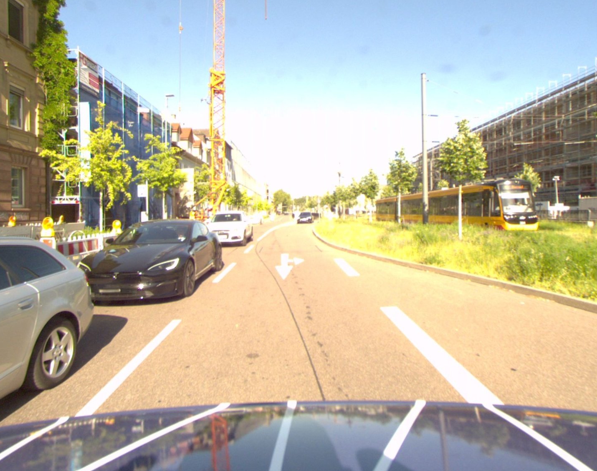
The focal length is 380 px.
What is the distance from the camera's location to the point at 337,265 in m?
11.2

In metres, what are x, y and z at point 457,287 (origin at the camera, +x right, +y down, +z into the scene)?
(3.24, 1.04, 7.87)

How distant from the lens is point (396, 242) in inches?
565

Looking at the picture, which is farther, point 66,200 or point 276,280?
point 66,200

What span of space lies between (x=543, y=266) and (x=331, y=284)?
4.08 metres

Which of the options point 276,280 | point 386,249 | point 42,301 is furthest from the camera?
point 386,249

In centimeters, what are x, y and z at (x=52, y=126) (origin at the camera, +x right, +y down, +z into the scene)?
(-1212, -537, 1822)

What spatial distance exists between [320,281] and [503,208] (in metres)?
19.1

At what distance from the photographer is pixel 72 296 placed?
12.8 ft

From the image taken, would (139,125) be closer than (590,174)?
Yes

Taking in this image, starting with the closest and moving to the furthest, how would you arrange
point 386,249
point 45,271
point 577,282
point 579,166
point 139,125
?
point 45,271 < point 577,282 < point 386,249 < point 139,125 < point 579,166

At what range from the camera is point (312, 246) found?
17.0 m

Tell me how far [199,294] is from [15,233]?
409 inches

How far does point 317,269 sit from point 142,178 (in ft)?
68.0

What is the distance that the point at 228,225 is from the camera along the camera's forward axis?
1709 cm

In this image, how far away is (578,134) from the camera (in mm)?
59559

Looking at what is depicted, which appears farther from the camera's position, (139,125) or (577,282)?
(139,125)

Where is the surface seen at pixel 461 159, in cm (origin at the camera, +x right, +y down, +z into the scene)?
(729, -345, 1692)

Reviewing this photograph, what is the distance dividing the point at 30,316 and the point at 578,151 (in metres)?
74.4

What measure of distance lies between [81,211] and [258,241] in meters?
9.09

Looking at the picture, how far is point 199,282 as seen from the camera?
8.72 meters

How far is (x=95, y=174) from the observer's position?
53.8ft

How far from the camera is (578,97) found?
5586cm
